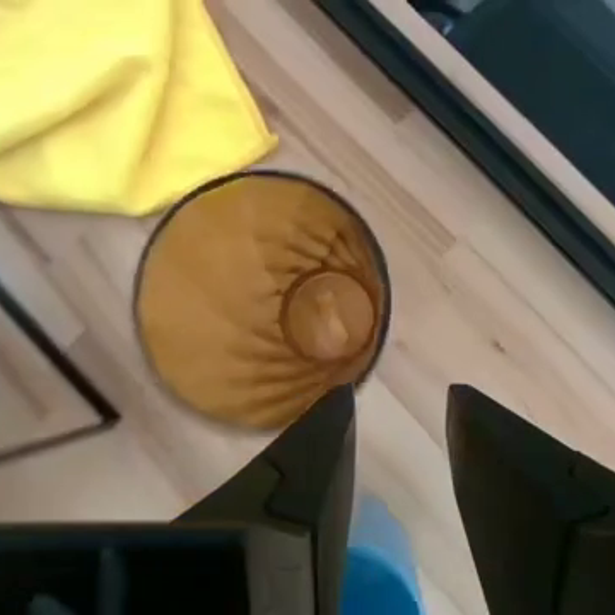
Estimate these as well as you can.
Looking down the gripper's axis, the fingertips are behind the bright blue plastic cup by 86 mm.
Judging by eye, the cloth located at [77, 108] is 354 mm from the camera.
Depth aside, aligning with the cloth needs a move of 189 mm to the left and 52 mm up.
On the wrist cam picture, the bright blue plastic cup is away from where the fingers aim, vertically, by 126 mm down.
